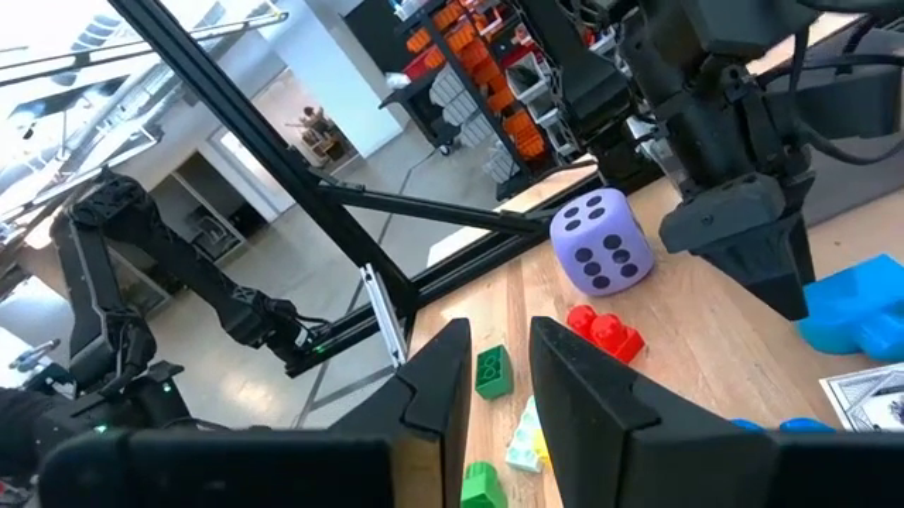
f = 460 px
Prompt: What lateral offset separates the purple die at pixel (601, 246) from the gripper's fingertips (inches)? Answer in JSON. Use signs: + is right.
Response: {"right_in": 5.0}

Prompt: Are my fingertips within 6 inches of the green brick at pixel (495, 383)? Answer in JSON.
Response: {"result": false}

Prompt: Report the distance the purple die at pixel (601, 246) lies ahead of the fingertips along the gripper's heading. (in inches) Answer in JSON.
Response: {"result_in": 12.2}

